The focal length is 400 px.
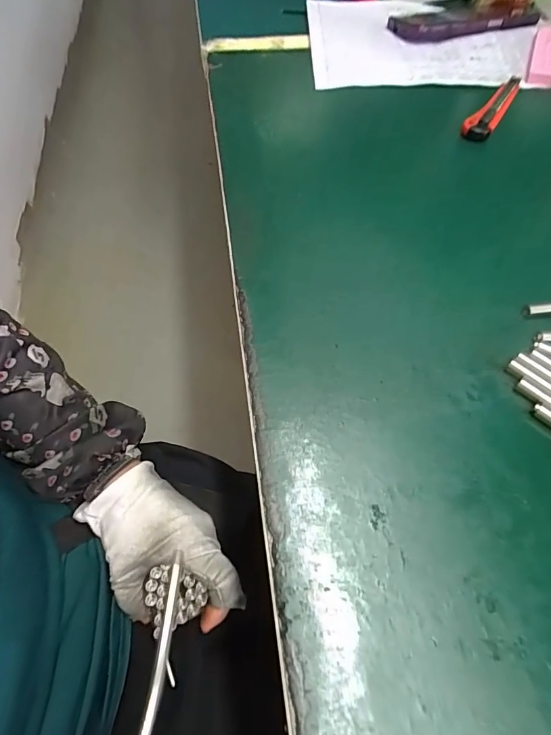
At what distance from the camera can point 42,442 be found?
271 mm

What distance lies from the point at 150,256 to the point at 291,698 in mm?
2026

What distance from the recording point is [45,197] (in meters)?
1.79

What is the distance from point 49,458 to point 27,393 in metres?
0.05

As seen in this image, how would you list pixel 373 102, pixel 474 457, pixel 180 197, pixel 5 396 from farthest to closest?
pixel 180 197
pixel 373 102
pixel 5 396
pixel 474 457

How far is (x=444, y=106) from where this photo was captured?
1.483 feet

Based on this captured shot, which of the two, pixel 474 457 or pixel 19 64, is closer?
pixel 474 457

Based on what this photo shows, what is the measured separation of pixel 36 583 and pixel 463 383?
0.907 ft

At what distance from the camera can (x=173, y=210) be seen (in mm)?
2140

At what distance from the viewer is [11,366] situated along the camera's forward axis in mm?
270

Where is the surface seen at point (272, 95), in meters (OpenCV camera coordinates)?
(-0.004, -0.326, 0.476)

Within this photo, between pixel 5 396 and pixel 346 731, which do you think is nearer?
pixel 346 731

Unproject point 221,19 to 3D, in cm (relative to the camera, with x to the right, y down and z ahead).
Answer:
(-9.9, -64.3, 73.2)

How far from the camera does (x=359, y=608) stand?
0.17 meters

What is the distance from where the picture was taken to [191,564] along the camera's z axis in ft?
0.87

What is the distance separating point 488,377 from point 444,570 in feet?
0.36

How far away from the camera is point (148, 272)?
1.87m

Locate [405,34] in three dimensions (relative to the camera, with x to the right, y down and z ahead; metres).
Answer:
(0.160, -0.410, 0.489)

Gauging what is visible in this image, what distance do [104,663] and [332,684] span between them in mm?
179

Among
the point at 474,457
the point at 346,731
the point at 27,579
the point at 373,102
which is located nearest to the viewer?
the point at 346,731

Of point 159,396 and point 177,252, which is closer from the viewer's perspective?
point 159,396

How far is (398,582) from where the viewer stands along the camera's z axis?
0.17 meters

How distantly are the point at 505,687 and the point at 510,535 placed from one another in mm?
59
